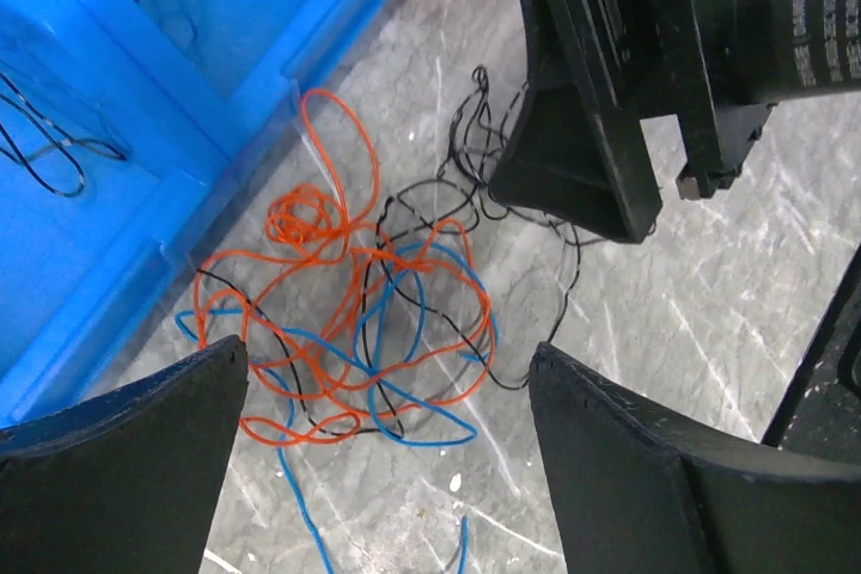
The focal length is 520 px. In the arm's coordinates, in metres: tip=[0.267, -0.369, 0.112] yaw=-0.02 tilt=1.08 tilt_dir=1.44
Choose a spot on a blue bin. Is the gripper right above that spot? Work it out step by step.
Blue bin: pixel (42, 269)
Going straight down, the gripper lands at: (355, 364)
Error right in the picture ≈ -0.136 m
Error up in the picture ≈ 0.037 m
Picture right, in the arm's axes = (cos(yaw), sin(yaw)) = (cos(-0.02), sin(-0.02)) = (1.000, -0.020)
Picture up, in the arm's axes = (-sin(yaw), cos(yaw)) = (0.020, 1.000)
Move = error right · picture right + error up · picture up = -0.136 · (1.000, -0.020) + 0.037 · (0.020, 1.000) = (-0.135, 0.040) m
Target = tip + move = (0.267, -0.369) + (-0.135, 0.040) = (0.132, -0.329) m
Distance to move = √((-0.135)² + 0.040²) = 0.141 m
Lined up (within 0.02 m)? 0.141 ≥ 0.02, so no
